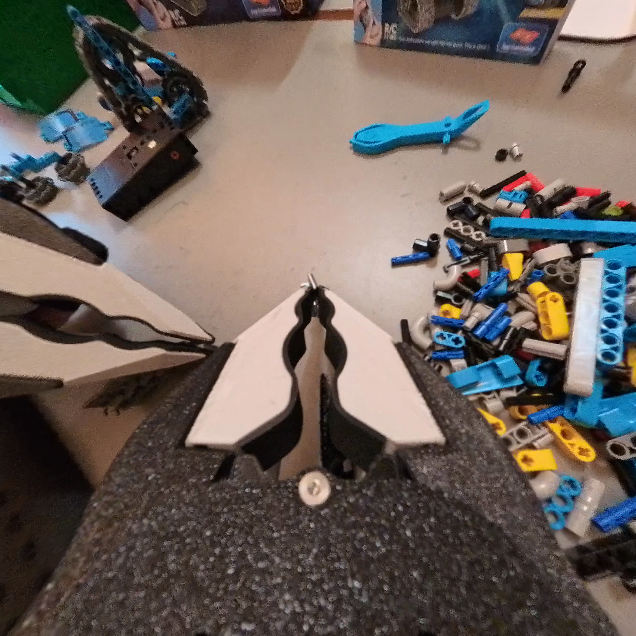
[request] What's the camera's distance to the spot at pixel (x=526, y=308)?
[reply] Depth: 14.4 centimeters.
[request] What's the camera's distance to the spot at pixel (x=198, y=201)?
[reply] Depth: 25.8 centimeters.
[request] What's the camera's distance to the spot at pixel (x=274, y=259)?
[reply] Depth: 20.9 centimeters.
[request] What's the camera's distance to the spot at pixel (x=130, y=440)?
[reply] Depth: 6.4 centimeters.
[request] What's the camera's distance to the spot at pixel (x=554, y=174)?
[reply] Depth: 17.7 centimeters.
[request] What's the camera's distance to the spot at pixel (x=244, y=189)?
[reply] Depth: 24.8 centimeters.
